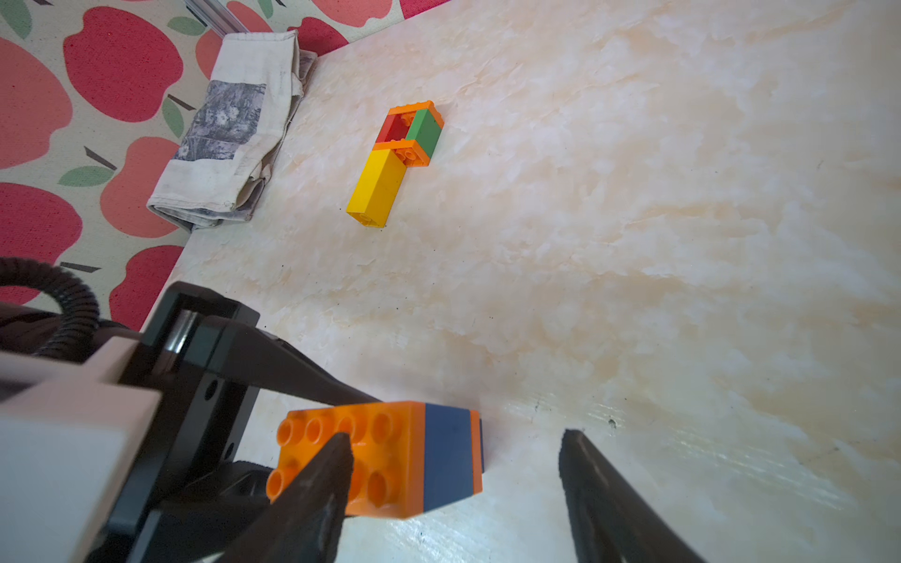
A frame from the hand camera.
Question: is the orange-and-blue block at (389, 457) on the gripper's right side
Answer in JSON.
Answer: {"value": false}

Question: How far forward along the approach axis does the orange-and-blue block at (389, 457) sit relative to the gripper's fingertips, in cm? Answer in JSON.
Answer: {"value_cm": 1.4}

